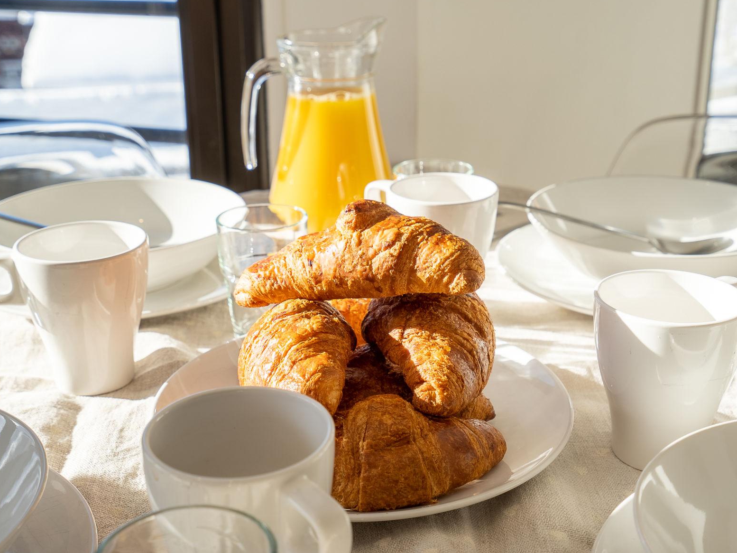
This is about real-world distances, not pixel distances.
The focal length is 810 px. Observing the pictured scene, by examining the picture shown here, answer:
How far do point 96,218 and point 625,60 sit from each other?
1199 mm

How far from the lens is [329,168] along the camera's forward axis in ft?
2.80

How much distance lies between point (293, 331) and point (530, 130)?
1.30 m

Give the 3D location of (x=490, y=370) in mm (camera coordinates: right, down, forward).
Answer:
(79, 60, 524)

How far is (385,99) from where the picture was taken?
1.57 m

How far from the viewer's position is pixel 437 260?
51 centimetres

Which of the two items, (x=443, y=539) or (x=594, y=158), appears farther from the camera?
(x=594, y=158)

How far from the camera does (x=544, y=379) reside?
56cm

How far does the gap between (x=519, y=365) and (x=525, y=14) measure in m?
1.17

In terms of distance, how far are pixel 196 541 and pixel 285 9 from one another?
50.5 inches

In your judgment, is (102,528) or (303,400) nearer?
(303,400)

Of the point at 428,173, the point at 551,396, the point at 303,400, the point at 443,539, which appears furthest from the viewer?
the point at 428,173

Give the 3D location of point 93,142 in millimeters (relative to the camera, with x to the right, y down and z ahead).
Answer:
(-433, -211, 1271)

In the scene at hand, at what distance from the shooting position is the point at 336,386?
1.52 feet

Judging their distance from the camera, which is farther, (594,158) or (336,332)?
(594,158)

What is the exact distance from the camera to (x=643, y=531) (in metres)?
0.35

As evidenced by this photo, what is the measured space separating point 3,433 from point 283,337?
0.16 meters

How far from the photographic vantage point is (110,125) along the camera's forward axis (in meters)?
1.28

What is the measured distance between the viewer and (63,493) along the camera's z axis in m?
0.46

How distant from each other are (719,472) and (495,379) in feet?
0.65

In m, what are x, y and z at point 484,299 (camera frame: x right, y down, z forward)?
(0.11, 0.02, 0.79)

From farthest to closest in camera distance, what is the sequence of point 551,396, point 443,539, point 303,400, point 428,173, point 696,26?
point 696,26 > point 428,173 > point 551,396 > point 443,539 > point 303,400

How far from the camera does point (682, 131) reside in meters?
1.46
